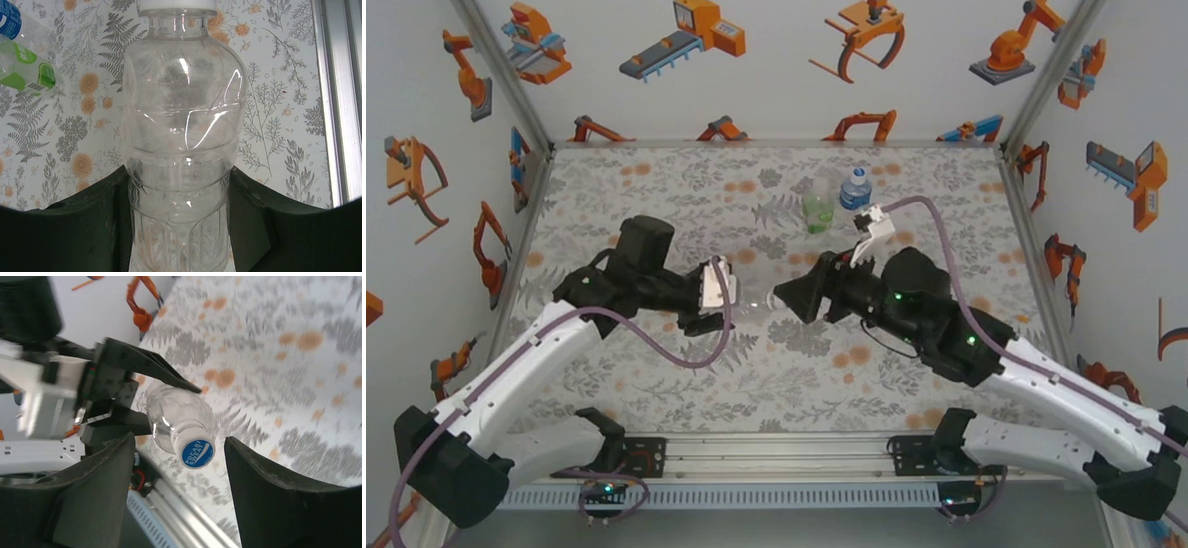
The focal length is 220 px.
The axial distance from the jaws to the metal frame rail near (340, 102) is 15.0 centimetres.
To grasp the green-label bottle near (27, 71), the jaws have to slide left.
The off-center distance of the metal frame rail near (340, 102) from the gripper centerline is 21.8 centimetres right.
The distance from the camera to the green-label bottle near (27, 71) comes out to 33.9 centimetres.
